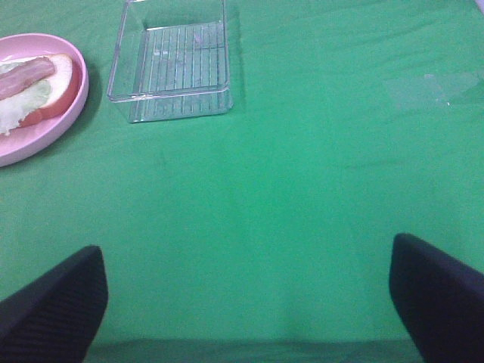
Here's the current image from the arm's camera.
<question>Does the TCP fall short of the bacon strip after 0.1 meters along its heading? True or false?</question>
<answer>True</answer>
<question>how far forward along the tool axis is the plate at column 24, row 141 relative to the finger tips</question>
<answer>0.312 meters</answer>
<question>Relative to the gripper's current aim, how far over and up or down is the bacon strip?</question>
<answer>Left by 0.251 meters; up by 0.012 meters</answer>
